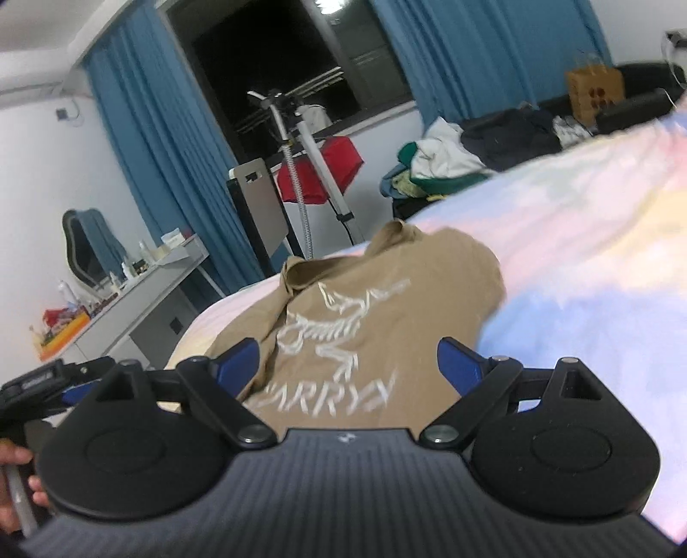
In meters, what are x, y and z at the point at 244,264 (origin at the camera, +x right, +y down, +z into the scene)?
(-0.704, -0.036, 2.057)

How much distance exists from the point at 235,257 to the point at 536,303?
1994mm

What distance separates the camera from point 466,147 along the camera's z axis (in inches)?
44.40

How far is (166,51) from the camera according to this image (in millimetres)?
1455

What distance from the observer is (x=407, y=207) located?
51.64 inches

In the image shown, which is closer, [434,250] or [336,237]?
[434,250]

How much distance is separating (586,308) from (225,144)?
2.077 meters

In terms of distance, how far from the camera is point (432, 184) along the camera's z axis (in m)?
1.177

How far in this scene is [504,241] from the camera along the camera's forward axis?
0.429m

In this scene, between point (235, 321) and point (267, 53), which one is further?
point (267, 53)

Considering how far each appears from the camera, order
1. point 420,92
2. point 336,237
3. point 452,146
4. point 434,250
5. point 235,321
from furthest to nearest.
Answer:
point 336,237 > point 420,92 > point 452,146 > point 235,321 > point 434,250

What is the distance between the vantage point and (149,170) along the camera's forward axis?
181.7 centimetres

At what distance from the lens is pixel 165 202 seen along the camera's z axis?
191.0 centimetres

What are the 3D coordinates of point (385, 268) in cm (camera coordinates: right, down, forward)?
(5.2, -0.2, 46.8)

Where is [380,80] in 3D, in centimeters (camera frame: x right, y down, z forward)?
(17.7, -110.9, 163.0)

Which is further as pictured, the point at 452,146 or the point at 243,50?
the point at 243,50

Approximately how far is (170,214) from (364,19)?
5.844 ft

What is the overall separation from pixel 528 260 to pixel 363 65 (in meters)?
1.713

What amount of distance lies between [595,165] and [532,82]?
1.287m

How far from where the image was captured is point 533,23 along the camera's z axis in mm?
1138

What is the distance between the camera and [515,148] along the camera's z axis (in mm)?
1026

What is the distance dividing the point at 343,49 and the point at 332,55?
7.7 cm

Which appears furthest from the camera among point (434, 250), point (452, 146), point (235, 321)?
point (452, 146)
